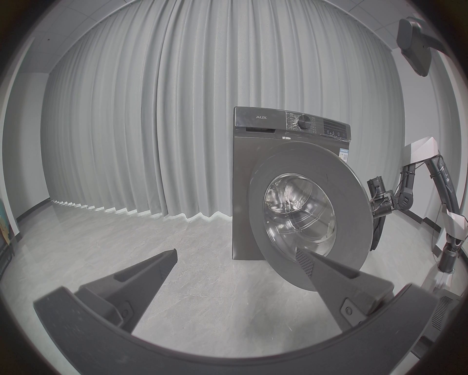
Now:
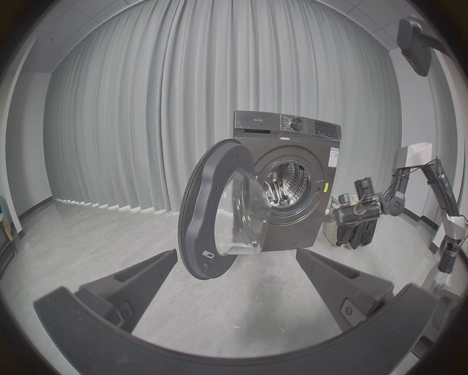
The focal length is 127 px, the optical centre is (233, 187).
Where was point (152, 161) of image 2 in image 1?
[148, 163]
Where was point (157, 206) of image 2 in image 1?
[154, 210]
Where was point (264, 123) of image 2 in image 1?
[268, 120]
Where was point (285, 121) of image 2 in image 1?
[291, 119]
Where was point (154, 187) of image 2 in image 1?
[150, 190]
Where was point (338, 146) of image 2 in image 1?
[347, 147]
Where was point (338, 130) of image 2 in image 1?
[347, 130]
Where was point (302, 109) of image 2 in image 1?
[305, 108]
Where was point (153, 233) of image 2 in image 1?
[149, 238]
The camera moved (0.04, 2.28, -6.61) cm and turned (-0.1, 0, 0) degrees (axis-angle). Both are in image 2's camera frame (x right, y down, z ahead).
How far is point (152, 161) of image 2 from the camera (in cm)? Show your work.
Match in image 1: (148, 163)
Lens distortion: too large to triangulate
Estimated depth ≈ 107.0 cm
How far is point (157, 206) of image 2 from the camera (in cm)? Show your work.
Match in image 1: (154, 210)
Lens distortion: too large to triangulate
Estimated depth ≈ 121.7 cm
